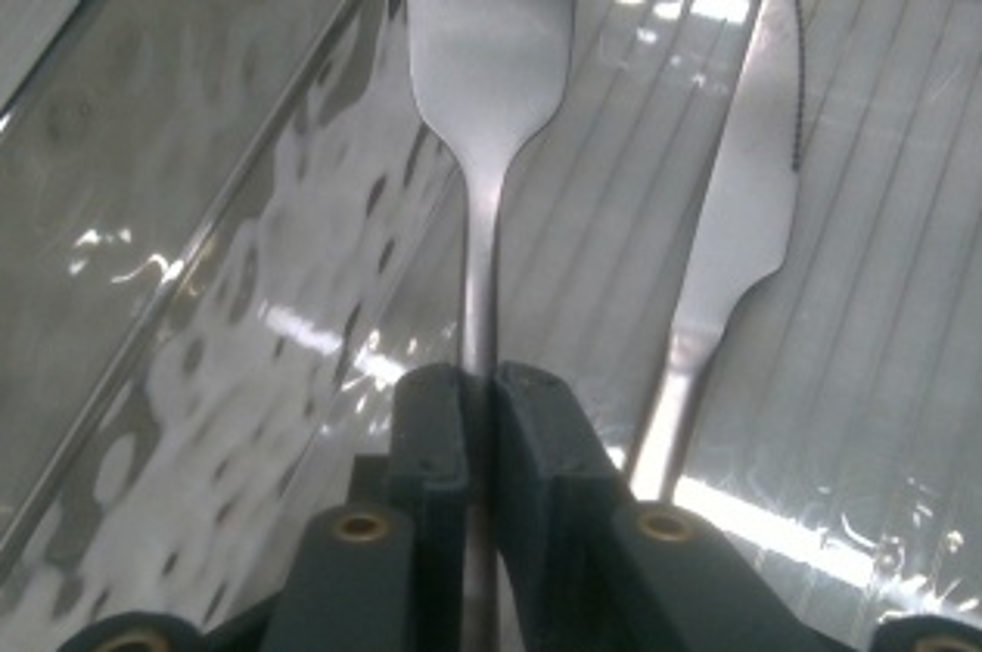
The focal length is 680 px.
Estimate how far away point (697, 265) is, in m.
0.162
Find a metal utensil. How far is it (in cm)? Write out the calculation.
Pixel: (744, 228)
Endpoints: (695, 244), (776, 266)
Size in the image = sqrt((776 - 695)^2 + (266 - 244)^2) = 84 px
Actual size ≈ 1.9 cm
Depth = focal length * actual size / size in the image = 680 * 1.9 / 84 = 15.4 cm
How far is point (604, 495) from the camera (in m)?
0.070
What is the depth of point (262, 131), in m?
0.171
